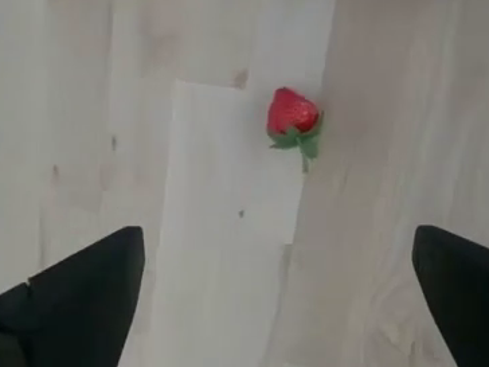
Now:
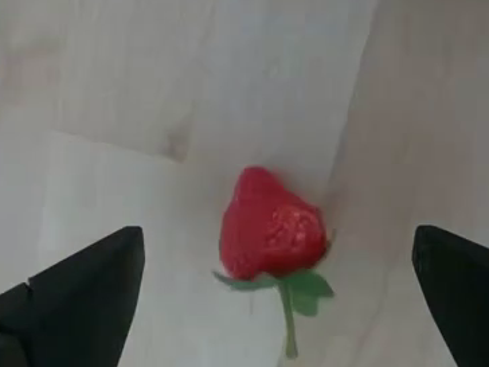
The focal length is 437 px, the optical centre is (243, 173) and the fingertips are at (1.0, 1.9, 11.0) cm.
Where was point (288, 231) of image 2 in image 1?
[299, 111]
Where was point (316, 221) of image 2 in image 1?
[312, 107]
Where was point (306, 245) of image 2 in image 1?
[308, 117]
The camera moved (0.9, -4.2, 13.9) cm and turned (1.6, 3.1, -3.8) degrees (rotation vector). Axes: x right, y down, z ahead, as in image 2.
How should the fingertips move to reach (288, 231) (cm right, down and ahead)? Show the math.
In image 1: (299, 111)
Lens distortion: small
Corrected for the turn = (299, 111) rotated by (-1.6, -3.1, 3.8) degrees = (279, 127)
Disparity in y = 127 − 231 = -104 px
Pixels from centre = 127 − 173 = -46 px
Depth = (focal length × move down − pixels from centre × move ahead) ÷ disparity = (437 × (-4.2) − (-46) × 13.9) ÷ (-104) = (-1835.4 − (-639.4)) ÷ (-104) = -1196 ÷ (-104) = 11.5 cm
Right of the camera = (x − centre x) × depth ÷ focal length = (288 − 243) × 11.5 ÷ 437 = 1.2 cm
Down from the camera = (y − centre y) × depth ÷ focal length = (231 − 173) × 11.5 ÷ 437 = 1.5 cm
From the fingertips = (right, down, depth) − fingertips = (1.2, 1.5, 11.5) − (1.0, 1.9, 11.0) = (0.2, -0.4, 0.5) cm
Would closing now pinch that exact spot? maybe
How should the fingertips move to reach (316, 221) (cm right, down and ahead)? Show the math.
In image 1: (312, 107)
Lens distortion: small
Corrected for the turn = (312, 107) rotated by (-1.6, -3.1, 3.8) degrees = (292, 124)
Disparity in y = 124 − 221 = -97 px
Pixels from centre = 124 − 173 = -49 px
Depth = (focal length × move down − pixels from centre × move ahead) ÷ disparity = (437 × (-4.2) − (-49) × 13.9) ÷ (-97) = (-1835.4 − (-681.1)) ÷ (-97) = -1154.3 ÷ (-97) = 11.9 cm
Right of the camera = (x − centre x) × depth ÷ focal length = (316 − 243) × 11.9 ÷ 437 = 2.0 cm
Down from the camera = (y − centre y) × depth ÷ focal length = (221 − 173) × 11.9 ÷ 437 = 1.3 cm
From the fingertips = (right, down, depth) − fingertips = (2.0, 1.3, 11.9) − (1.0, 1.9, 11.0) = (1.0, -0.6, 0.9) cm
Would closing now pinch that exact spot? maybe
